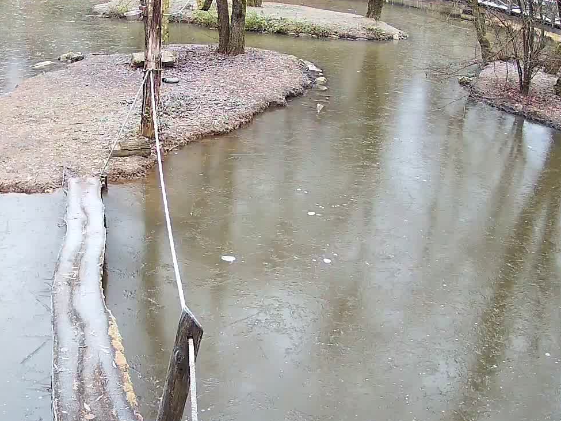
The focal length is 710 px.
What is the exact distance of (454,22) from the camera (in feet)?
67.9

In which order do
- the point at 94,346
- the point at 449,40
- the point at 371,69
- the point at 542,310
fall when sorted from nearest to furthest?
the point at 94,346 < the point at 542,310 < the point at 371,69 < the point at 449,40

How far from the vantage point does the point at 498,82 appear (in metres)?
13.7

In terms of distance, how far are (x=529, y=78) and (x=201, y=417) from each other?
1002 centimetres

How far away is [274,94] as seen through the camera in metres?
12.0

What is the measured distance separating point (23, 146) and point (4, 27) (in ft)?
32.6

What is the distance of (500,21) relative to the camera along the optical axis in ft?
41.9

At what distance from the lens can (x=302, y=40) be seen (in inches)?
679

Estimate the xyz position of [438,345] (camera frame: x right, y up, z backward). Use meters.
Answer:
(1.21, -1.06, -5.74)

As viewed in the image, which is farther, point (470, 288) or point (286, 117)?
point (286, 117)

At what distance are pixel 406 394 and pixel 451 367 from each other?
0.54 meters

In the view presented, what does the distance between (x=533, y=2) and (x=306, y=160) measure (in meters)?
5.44

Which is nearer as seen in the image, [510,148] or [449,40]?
[510,148]

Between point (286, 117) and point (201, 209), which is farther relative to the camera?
point (286, 117)

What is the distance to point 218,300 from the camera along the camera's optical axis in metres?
6.01

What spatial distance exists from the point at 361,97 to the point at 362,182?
13.7 ft

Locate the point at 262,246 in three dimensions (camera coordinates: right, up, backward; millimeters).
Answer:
(-188, -358, -7013)

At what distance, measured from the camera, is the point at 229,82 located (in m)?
12.3

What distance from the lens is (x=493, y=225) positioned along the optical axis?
799 cm

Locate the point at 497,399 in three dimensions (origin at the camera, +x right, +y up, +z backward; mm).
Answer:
(1514, -1339, -5213)

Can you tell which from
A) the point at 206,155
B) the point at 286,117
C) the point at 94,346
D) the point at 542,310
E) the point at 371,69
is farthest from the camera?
the point at 371,69

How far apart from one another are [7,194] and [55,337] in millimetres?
3409

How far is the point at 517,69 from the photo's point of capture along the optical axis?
1342 cm
